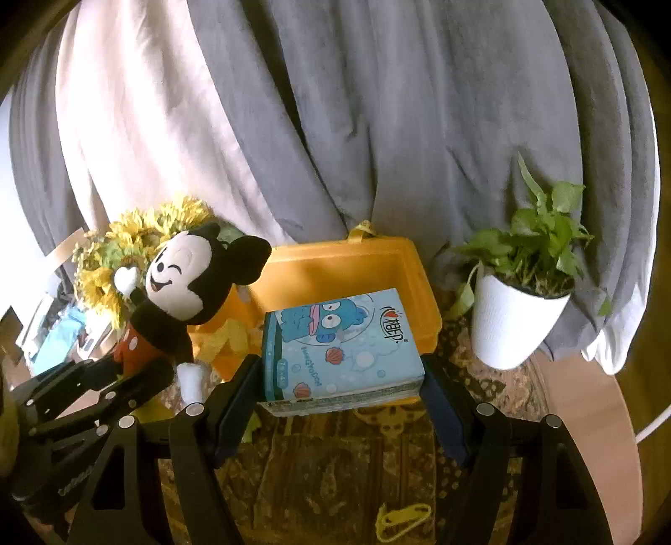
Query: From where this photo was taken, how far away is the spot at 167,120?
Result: 283 millimetres
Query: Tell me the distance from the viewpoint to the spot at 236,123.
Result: 309 millimetres
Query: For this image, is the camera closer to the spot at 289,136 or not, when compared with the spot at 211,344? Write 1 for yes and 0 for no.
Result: 0
